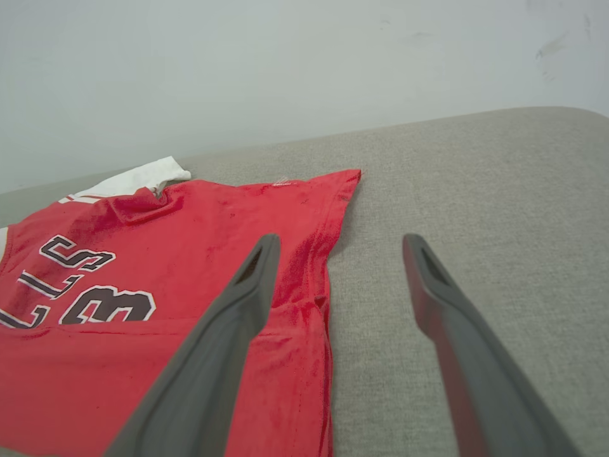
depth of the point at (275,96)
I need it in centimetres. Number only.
54.9
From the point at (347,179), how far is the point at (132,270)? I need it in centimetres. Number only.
20.1
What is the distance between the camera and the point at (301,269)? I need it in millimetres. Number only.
216
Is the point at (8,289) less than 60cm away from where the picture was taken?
yes
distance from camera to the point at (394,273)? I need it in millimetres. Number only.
210
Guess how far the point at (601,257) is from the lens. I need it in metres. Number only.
0.183
